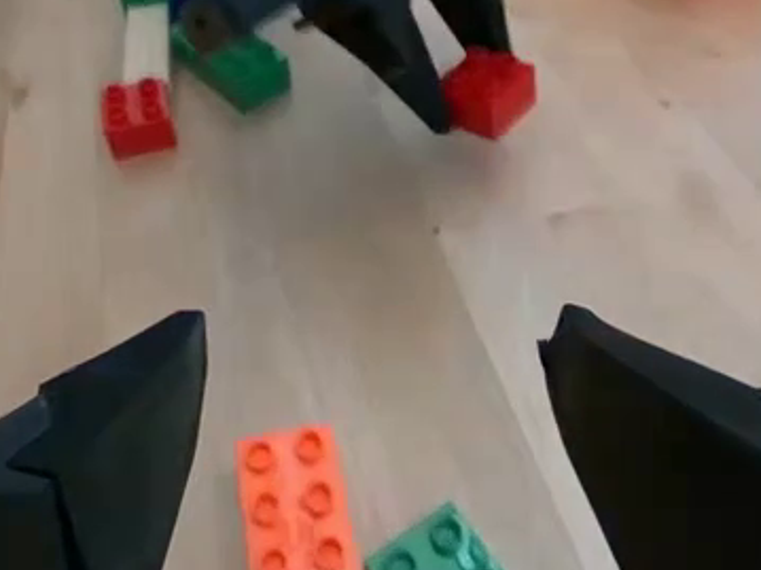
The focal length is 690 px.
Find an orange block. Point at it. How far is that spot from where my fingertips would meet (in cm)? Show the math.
Where the fingertips would meet: pixel (382, 332), depth ≈ 10.9 cm
Orange block: pixel (297, 509), depth ≈ 20.3 cm
Ahead = object depth − fingertip depth = 20.3 − 10.9 = 9.4 cm
Right of the fingertips ≈ -1.6 cm
Down from the fingertips ≈ 6.9 cm
Distance = √(ahead² + right² + down²) = √(9.4² + (-1.6)² + 6.9²) = 11.8 cm
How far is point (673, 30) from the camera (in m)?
0.367
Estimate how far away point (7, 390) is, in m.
0.256
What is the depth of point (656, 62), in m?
0.351
